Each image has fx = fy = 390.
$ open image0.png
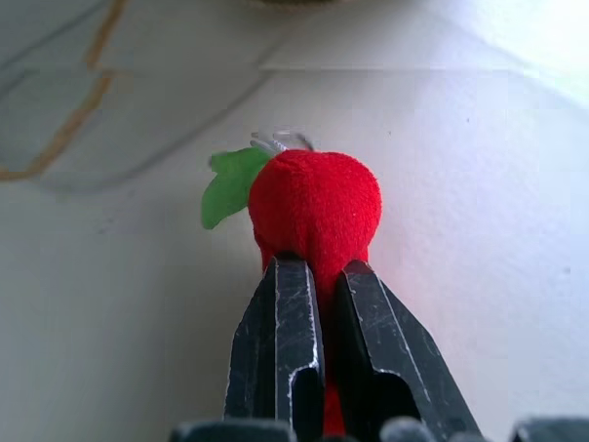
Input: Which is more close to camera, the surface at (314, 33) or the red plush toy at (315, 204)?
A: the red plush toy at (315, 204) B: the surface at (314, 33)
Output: A
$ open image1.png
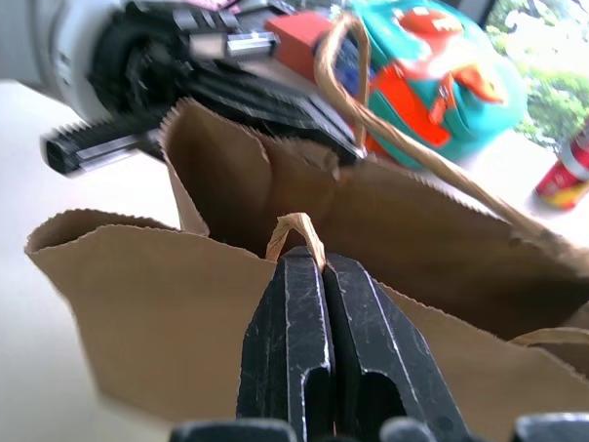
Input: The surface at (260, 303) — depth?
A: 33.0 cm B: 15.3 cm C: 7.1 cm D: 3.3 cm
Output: C
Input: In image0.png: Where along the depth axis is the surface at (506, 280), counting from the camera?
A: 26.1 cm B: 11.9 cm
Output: B
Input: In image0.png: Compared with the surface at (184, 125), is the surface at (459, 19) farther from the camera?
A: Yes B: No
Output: A
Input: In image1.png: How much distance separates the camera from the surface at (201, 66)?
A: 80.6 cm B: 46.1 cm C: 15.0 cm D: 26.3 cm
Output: C
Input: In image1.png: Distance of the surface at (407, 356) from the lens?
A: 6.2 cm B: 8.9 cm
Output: A
